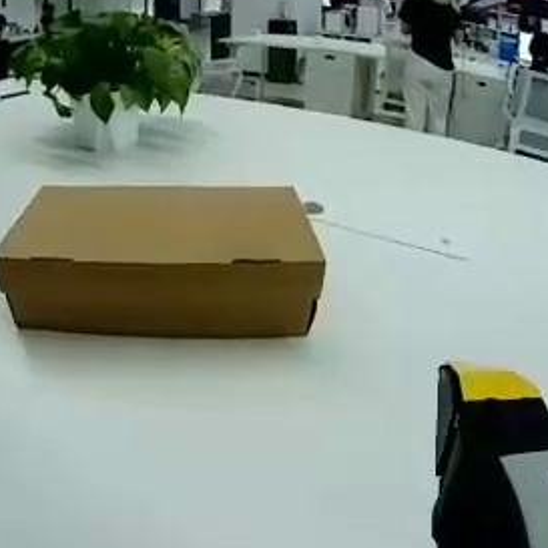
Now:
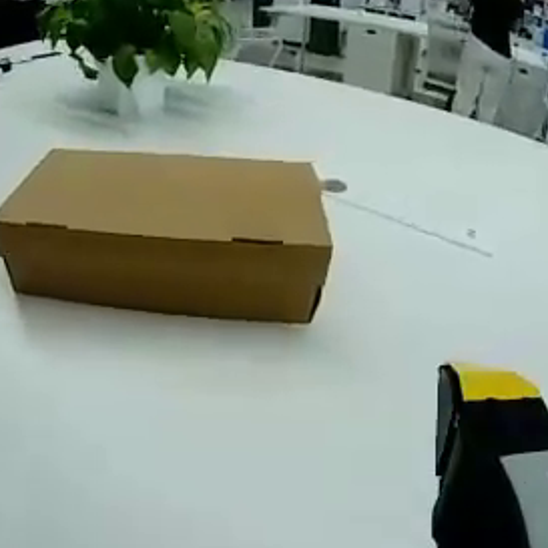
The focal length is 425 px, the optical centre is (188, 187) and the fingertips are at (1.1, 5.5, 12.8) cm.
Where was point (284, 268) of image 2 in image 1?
[281, 286]
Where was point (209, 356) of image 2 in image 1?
[214, 374]
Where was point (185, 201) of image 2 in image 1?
[181, 229]
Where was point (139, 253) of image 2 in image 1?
[140, 281]
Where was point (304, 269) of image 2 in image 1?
[300, 285]
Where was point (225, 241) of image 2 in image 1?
[226, 264]
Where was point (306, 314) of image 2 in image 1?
[302, 327]
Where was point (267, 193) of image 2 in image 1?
[256, 217]
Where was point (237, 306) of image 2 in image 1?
[236, 325]
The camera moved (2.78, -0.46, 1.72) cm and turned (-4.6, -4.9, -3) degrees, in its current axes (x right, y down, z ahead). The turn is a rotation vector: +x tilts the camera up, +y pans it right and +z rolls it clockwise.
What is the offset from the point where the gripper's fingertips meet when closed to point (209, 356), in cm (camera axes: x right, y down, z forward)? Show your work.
Same point in image 1: (214, 374)
Lens distortion: noticeable, but triangulation still works here
Corrected for the turn = (214, 374) rotated by (4.6, 4.9, 3) degrees = (241, 338)
Shift in x = 241 − 209 = 32 px
Pixels from centre = 241 − 188 = 53 px
Depth = (focal length × move right − pixels from centre × move ahead) ÷ shift = (425 × 2.78 − 53 × 1.72) ÷ 32 = (1181.5 − 91.16) ÷ 32 = 1090.34 ÷ 32 = 34.1 cm
Right of the camera ≈ 1.8 cm
Down from the camera ≈ 14.4 cm
From the fingertips = (right, down, depth) − fingertips = (1.8, 14.4, 34.1) − (1.1, 5.5, 12.8) = (0.7, 8.9, 21.3) cm
Between the fingers? no
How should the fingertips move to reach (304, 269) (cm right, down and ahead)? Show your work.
Same point in image 1: (300, 285)
Lens distortion: small
Corrected for the turn = (300, 285) rotated by (4.6, 4.9, 3) degrees = (333, 258)
Shift in x = 333 − 304 = 29 px
Pixels from centre = 333 − 188 = 145 px
Depth = (focal length × move right − pixels from centre × move ahead) ÷ shift = (425 × 2.78 − 145 × 1.72) ÷ 29 = (1181.5 − 249.4) ÷ 29 = 932.1 ÷ 29 = 32.1 cm
Right of the camera ≈ 9.1 cm
Down from the camera ≈ 6.5 cm
From the fingertips = (right, down, depth) − fingertips = (9.1, 6.5, 32.1) − (1.1, 5.5, 12.8) = (8.0, 1.0, 19.3) cm
Between the fingers? no
